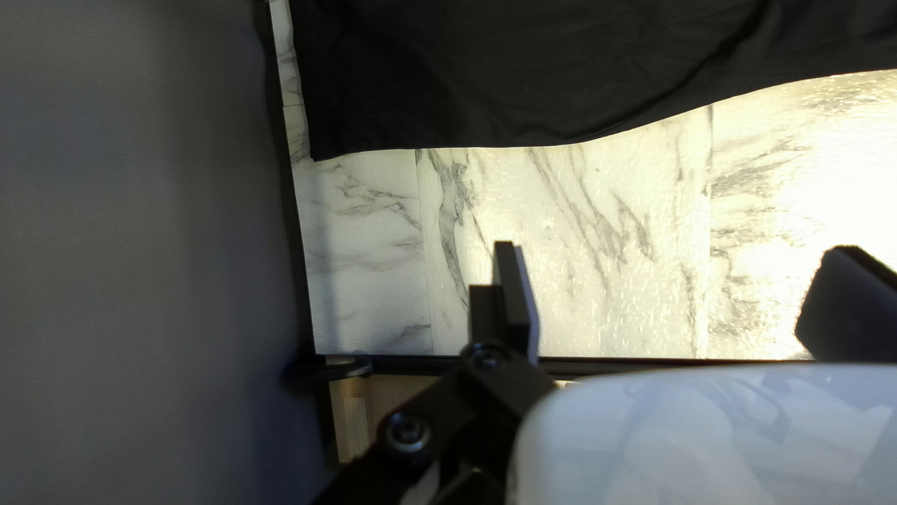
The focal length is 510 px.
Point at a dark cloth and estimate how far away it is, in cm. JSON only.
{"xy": [431, 72], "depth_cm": 54.6}
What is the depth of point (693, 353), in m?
0.547
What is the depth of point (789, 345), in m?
0.523
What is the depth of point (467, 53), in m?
0.533
